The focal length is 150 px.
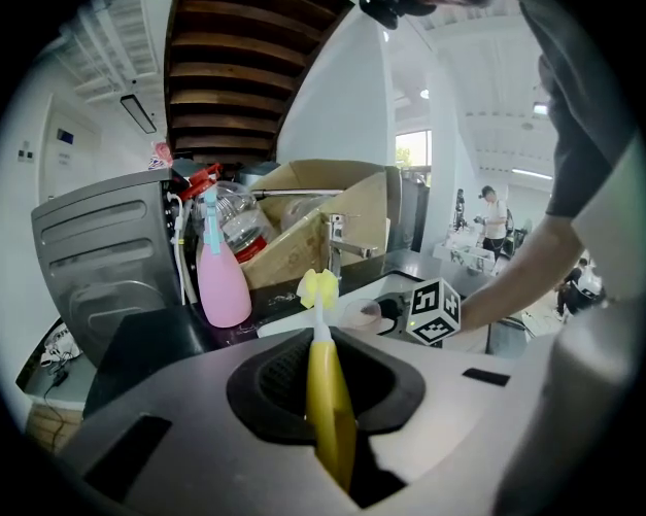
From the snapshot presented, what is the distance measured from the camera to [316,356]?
85mm

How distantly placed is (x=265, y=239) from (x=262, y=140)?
179.8 cm

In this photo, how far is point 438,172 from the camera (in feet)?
3.83

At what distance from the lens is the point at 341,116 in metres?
0.92

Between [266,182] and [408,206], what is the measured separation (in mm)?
1114

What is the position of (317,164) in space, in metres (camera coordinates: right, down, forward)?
(-0.022, -0.409, 0.612)

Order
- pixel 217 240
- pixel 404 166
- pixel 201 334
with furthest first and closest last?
pixel 404 166
pixel 201 334
pixel 217 240

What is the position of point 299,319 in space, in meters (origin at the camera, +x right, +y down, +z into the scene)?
(-0.048, 0.125, 0.299)

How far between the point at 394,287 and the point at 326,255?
0.22 metres

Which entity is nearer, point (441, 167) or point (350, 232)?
point (350, 232)

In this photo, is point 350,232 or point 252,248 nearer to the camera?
point 350,232

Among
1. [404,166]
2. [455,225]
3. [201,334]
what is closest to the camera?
[201,334]

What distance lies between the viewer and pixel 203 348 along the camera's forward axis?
0.576 ft

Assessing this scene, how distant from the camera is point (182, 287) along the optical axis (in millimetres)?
325

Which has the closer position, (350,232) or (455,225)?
(350,232)

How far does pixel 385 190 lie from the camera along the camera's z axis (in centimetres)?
43.4

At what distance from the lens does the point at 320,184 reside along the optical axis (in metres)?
0.69

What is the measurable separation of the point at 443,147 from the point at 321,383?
1863 mm

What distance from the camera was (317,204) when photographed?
0.55 meters

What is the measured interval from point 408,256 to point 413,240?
3.151 ft

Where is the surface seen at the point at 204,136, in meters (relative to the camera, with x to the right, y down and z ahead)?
(-1.310, -1.343, 1.173)

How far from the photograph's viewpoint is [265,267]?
34.4 cm

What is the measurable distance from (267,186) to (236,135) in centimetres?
148.3
